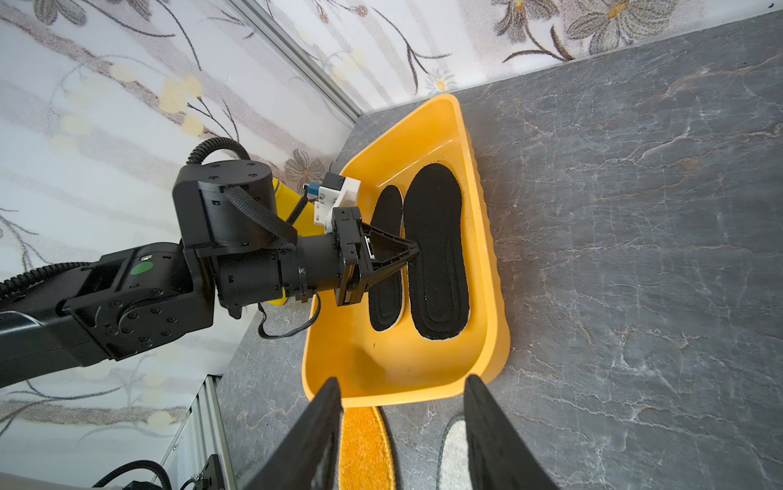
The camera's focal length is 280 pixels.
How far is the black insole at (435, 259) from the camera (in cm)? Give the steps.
Physical span: about 23.4 cm
Edges: (429, 165), (441, 339)
Apparent span = sqrt((441 - 429)^2 + (339 - 165)^2) = 174 px
Depth = focal length * physical span / apparent span = 280 * 23.4 / 174 = 37.7 cm
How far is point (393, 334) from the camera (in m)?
0.350
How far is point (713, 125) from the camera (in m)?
0.226
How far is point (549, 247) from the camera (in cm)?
27.3
